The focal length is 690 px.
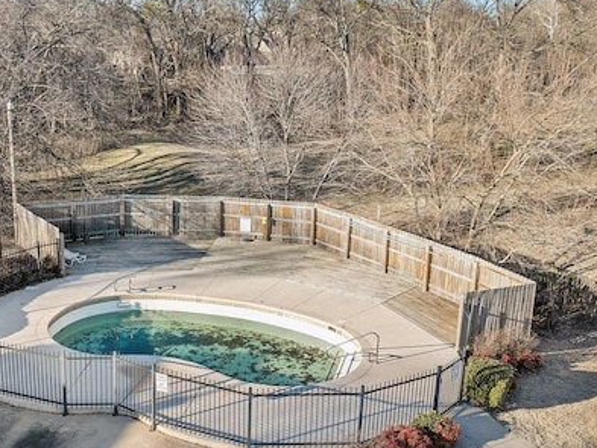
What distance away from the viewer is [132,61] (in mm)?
50230

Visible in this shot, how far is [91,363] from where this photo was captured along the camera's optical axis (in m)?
14.2

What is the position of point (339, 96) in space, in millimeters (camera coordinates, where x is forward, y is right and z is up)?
(36121, 2094, 6630)

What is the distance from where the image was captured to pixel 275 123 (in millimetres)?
34908

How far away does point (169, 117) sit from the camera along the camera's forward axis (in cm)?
5076

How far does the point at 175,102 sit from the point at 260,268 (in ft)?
117

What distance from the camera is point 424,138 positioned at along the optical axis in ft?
71.2

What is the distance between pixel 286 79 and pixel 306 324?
1452cm

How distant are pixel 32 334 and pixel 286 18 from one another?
42389mm

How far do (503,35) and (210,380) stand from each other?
32.7 m

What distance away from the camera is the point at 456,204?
86.4ft

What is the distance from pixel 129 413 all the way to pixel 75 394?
1.34 m

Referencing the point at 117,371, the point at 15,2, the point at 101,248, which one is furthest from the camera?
the point at 15,2

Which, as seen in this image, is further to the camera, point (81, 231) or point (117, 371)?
point (81, 231)

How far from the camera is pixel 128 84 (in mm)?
47026

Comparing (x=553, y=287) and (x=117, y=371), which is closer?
(x=117, y=371)

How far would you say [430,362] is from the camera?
1532 centimetres

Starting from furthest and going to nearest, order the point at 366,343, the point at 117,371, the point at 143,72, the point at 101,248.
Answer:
the point at 143,72
the point at 101,248
the point at 366,343
the point at 117,371

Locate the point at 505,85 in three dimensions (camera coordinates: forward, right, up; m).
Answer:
(20.61, 5.96, 4.01)

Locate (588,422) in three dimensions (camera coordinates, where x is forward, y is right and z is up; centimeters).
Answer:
(1346, 543, -374)

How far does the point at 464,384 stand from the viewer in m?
13.8

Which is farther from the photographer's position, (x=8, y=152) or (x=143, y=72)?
(x=143, y=72)

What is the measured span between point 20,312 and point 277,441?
27.9ft
